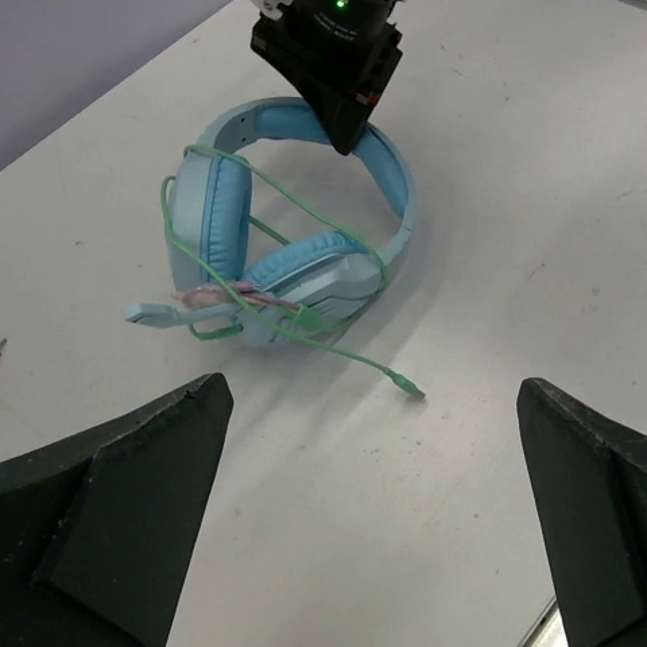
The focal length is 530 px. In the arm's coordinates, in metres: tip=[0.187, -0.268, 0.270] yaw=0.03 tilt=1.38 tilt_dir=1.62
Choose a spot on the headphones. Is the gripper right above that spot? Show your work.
Headphones: at (324, 276)
Where the gripper would land: (424, 522)
Error right in the image ≈ -0.061 m
Error up in the image ≈ 0.152 m
Image right, in the arm's axes = (cos(yaw), sin(yaw)) = (cos(0.03), sin(0.03)) = (1.000, 0.030)
Image up, in the arm's axes = (-sin(yaw), cos(yaw)) = (-0.030, 1.000)
Move = error right · image right + error up · image up = -0.061 · (1.000, 0.030) + 0.152 · (-0.030, 1.000) = (-0.066, 0.150) m
Goal = tip + move = (0.187, -0.268) + (-0.066, 0.150) = (0.121, -0.118) m
Distance to move = √((-0.066)² + 0.150²) = 0.164 m
Lined up (within 0.02 m)? 0.164 ≥ 0.02, so no
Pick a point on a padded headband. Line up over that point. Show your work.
Padded headband: at (252, 121)
Where the gripper would land: (424, 522)
Error right in the image ≈ -0.124 m
Error up in the image ≈ 0.289 m
Image right, in the arm's axes = (cos(yaw), sin(yaw)) = (cos(0.03), sin(0.03)) = (1.000, 0.030)
Image up, in the arm's axes = (-sin(yaw), cos(yaw)) = (-0.030, 1.000)
Move = error right · image right + error up · image up = -0.124 · (1.000, 0.030) + 0.289 · (-0.030, 1.000) = (-0.133, 0.285) m
Goal = tip + move = (0.187, -0.268) + (-0.133, 0.285) = (0.054, 0.017) m
Distance to move = √((-0.133)² + 0.285²) = 0.315 m
Lined up before the move (within 0.02 m)? 0.315 ≥ 0.02, so no
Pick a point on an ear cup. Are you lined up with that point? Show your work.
Ear cup: at (225, 212)
Where the gripper would land: (424, 522)
Error right in the image ≈ -0.126 m
Error up in the image ≈ 0.187 m
Image right, in the arm's axes = (cos(yaw), sin(yaw)) = (cos(0.03), sin(0.03)) = (1.000, 0.030)
Image up, in the arm's axes = (-sin(yaw), cos(yaw)) = (-0.030, 1.000)
Move = error right · image right + error up · image up = -0.126 · (1.000, 0.030) + 0.187 · (-0.030, 1.000) = (-0.132, 0.183) m
Goal = tip + move = (0.187, -0.268) + (-0.132, 0.183) = (0.055, -0.085) m
Distance to move = √((-0.132)² + 0.183²) = 0.226 m
Lined up (within 0.02 m)? 0.226 ≥ 0.02, so no
